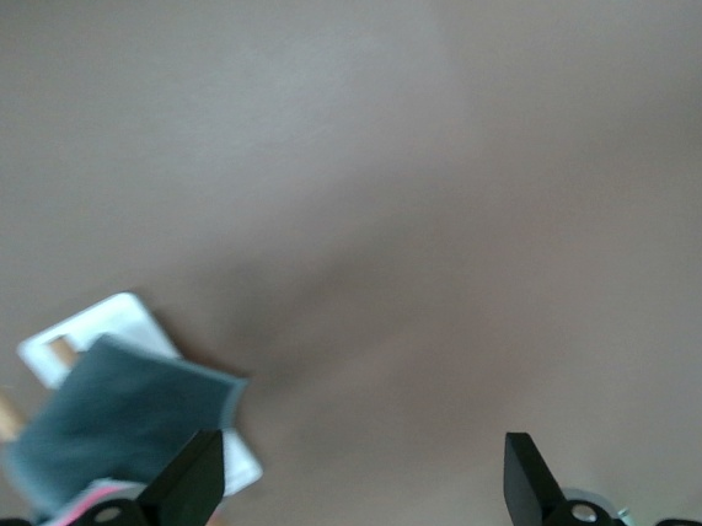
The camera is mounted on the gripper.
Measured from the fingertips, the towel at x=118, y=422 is 30.8 centimetres away.
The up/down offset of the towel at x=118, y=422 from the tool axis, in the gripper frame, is 8.5 centimetres down.
